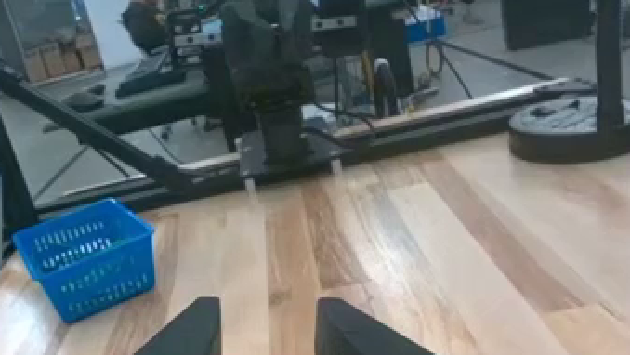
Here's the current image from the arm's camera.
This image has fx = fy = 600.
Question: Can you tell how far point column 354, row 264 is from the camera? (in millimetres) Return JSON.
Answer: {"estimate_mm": 519}

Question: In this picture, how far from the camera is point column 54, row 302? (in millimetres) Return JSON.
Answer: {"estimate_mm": 490}

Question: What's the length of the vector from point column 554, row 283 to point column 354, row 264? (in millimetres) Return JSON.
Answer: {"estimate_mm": 151}

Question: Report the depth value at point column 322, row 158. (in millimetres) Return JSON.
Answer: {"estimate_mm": 735}

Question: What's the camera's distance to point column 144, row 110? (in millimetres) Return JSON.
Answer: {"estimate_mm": 1198}

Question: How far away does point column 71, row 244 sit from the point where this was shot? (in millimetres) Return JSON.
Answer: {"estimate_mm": 616}

